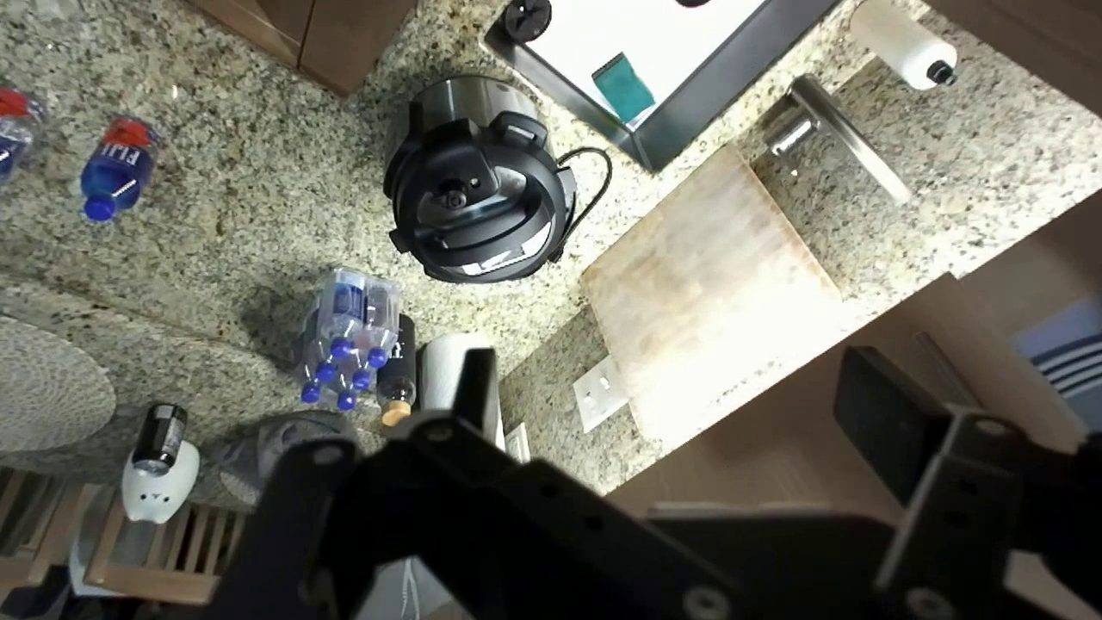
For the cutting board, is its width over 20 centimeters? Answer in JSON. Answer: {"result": true}
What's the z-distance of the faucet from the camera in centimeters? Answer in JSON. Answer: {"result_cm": 72.7}
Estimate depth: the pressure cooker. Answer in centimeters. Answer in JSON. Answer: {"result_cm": 76.5}
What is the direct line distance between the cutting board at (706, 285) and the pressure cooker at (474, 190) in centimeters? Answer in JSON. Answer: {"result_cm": 44.1}
